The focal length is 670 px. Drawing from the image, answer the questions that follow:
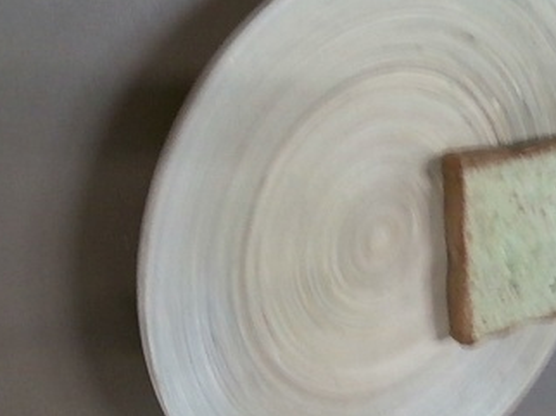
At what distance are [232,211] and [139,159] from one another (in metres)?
0.05

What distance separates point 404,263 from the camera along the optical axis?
1.257 feet

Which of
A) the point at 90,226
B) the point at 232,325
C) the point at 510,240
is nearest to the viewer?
the point at 90,226

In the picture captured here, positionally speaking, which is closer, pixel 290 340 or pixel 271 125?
pixel 271 125

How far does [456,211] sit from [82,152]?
8.09 inches

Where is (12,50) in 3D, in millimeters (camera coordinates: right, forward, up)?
(-99, 254, 58)

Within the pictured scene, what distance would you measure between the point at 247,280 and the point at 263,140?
0.07 metres

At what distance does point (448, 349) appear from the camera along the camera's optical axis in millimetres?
411

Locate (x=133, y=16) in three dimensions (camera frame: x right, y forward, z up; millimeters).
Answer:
(-58, 277, 77)

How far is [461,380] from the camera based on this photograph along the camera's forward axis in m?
0.41

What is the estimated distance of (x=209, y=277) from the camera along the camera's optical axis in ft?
0.97

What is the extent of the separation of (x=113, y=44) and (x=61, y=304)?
0.11 metres

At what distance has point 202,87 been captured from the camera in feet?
0.86

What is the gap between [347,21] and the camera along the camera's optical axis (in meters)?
0.30

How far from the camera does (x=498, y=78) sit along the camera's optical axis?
0.37 meters

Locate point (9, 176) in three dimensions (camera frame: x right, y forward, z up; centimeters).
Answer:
(-10.5, 26.4, 1.2)

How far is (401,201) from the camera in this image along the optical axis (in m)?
0.37

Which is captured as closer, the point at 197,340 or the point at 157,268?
the point at 157,268

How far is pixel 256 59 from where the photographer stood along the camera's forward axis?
0.28m

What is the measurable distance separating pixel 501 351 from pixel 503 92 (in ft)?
0.54

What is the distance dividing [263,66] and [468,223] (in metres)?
0.16

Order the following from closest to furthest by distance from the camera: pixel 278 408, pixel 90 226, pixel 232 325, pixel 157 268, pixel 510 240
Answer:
pixel 157 268 → pixel 90 226 → pixel 232 325 → pixel 278 408 → pixel 510 240

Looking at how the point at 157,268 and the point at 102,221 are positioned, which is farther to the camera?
the point at 102,221
